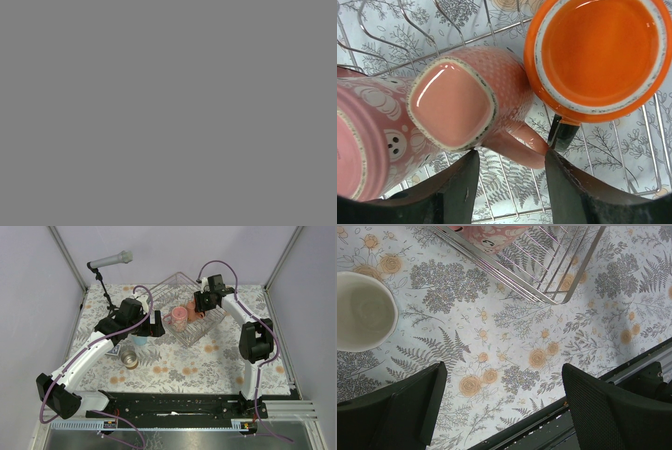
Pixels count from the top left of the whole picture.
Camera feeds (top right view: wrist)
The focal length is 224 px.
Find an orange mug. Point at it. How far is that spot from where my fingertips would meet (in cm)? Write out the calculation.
Where the fingertips would meet: pixel (511, 154), depth ≈ 14.9 cm
Orange mug: pixel (599, 51), depth ≈ 12.4 cm
Ahead = object depth - fingertip depth = 12.4 - 14.9 = -2.5 cm
Right of the fingertips ≈ 4.9 cm
Down from the fingertips ≈ -6.0 cm
Straight-line distance = √(ahead² + right² + down²) = √((-2.5)² + 4.9² + (-6.0)²) = 8.1 cm
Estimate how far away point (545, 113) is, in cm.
24.7
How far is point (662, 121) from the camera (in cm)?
22.8
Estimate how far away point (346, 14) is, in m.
0.265
